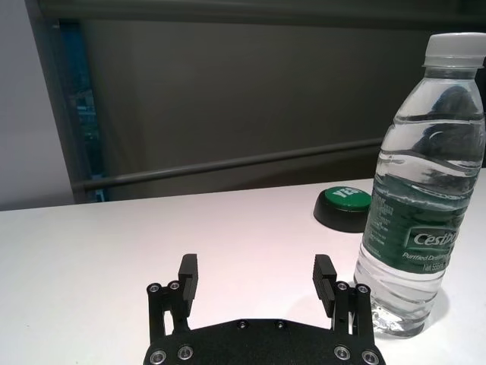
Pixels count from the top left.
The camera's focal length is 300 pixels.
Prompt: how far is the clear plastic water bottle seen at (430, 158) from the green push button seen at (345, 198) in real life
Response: The Euclidean distance from the green push button seen at (345, 198) to the clear plastic water bottle seen at (430, 158) measures 21.8 centimetres.

